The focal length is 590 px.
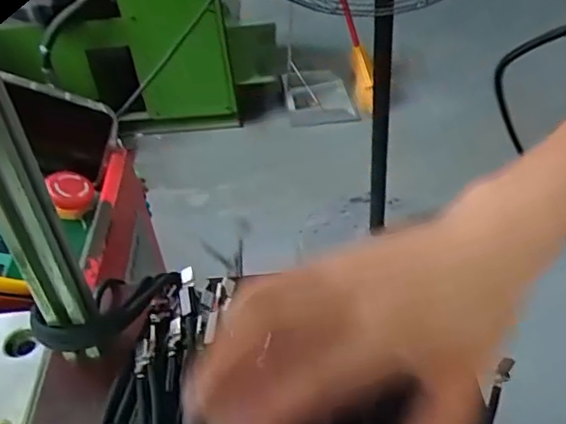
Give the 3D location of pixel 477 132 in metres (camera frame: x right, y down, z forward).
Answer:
(0.520, -0.212, 1.577)

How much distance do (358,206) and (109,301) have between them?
1376mm

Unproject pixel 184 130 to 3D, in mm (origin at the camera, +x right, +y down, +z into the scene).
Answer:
(-394, -327, 2365)

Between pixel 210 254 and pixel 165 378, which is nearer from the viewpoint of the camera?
pixel 165 378

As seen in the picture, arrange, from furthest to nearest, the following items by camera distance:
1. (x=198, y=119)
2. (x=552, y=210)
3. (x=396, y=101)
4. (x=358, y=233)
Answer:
(x=198, y=119) → (x=396, y=101) → (x=358, y=233) → (x=552, y=210)

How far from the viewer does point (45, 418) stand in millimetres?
302

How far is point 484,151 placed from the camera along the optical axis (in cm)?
164.5

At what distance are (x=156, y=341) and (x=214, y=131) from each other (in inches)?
80.57

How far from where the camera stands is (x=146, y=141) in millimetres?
2301

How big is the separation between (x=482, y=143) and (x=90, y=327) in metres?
1.462

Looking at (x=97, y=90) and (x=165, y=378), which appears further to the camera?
(x=97, y=90)

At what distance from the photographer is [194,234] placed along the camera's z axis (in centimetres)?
196.6

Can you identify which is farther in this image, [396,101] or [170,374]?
[396,101]

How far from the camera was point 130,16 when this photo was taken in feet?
7.094

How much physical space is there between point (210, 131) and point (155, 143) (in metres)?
0.216

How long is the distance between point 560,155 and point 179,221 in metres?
1.723

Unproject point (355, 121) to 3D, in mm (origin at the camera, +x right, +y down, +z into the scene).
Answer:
(270, -338, 2211)

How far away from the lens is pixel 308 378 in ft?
0.718

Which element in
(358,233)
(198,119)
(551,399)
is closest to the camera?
(551,399)

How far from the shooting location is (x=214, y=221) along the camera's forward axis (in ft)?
6.272

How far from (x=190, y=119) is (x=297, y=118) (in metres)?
0.454

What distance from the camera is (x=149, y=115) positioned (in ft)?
7.287

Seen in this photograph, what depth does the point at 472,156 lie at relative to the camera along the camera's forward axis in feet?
5.395
